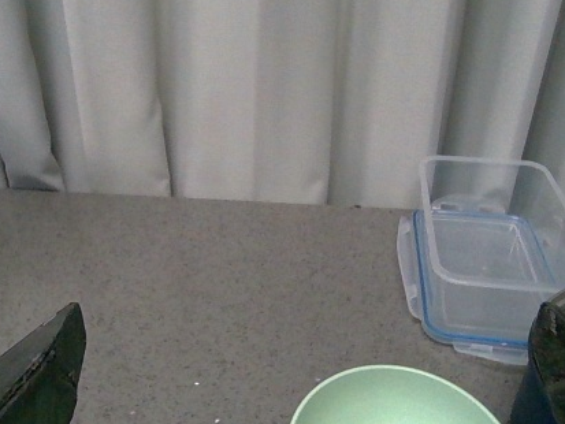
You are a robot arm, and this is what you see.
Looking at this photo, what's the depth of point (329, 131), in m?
0.590 m
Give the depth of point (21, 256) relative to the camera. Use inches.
21.5 in
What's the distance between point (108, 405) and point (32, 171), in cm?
34.2 cm
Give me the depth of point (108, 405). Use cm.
39.8 cm
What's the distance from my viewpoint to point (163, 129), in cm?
60.4 cm
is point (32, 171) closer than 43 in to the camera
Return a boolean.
True
